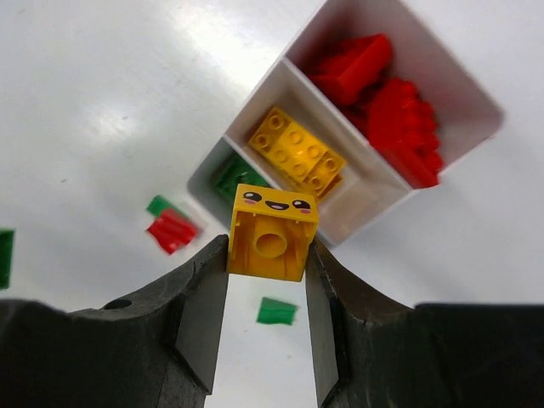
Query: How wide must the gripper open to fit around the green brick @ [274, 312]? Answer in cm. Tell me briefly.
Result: The green brick @ [274, 312] is roughly 1.9cm across.
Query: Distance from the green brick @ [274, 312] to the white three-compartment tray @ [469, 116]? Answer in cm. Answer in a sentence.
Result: From the white three-compartment tray @ [469, 116] to the green brick @ [274, 312] it is 21.3cm.
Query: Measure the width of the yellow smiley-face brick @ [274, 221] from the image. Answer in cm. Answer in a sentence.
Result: The width across the yellow smiley-face brick @ [274, 221] works out to 3.2cm.
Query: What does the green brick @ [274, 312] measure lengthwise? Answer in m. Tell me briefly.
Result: Tip to tip, the green brick @ [274, 312] measures about 0.031m.
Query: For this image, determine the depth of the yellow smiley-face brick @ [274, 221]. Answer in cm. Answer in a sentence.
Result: The estimated depth of the yellow smiley-face brick @ [274, 221] from the camera is 13.3cm.
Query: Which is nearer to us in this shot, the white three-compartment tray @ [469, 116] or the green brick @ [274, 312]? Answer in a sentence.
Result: The white three-compartment tray @ [469, 116] and the green brick @ [274, 312] differ in depth, and the closer of them is the white three-compartment tray.
